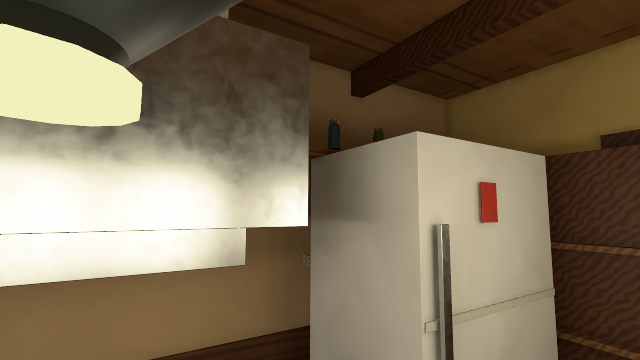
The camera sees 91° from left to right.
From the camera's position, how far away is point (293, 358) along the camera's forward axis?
1.69 m

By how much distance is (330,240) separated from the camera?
4.651 feet

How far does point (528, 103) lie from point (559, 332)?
4.740 feet

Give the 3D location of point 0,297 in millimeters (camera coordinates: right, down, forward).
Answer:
(-1210, 445, 1203)

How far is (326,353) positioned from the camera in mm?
1397

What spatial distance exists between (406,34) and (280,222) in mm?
1422

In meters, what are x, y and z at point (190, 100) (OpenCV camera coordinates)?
(-0.286, -0.176, 0.702)

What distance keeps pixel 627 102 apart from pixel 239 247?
221.6 cm

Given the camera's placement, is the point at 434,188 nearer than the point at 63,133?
No

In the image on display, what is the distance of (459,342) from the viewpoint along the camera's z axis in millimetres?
1057

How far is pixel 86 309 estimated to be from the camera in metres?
1.34

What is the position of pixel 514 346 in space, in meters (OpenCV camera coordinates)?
(0.751, 0.643, 1.227)

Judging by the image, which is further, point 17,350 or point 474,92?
point 474,92

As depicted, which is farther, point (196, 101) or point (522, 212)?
point (522, 212)

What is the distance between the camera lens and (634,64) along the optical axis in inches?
68.68

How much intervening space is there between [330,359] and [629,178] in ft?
5.26

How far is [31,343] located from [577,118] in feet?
9.77

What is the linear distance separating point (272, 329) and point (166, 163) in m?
1.39

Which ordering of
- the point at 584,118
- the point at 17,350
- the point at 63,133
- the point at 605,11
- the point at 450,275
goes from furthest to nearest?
the point at 584,118 > the point at 605,11 > the point at 17,350 > the point at 450,275 > the point at 63,133

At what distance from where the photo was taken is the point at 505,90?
2.33 meters

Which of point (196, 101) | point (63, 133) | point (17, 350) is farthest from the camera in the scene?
point (17, 350)

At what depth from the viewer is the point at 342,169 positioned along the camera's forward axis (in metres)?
1.37

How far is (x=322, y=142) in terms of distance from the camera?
6.668 feet
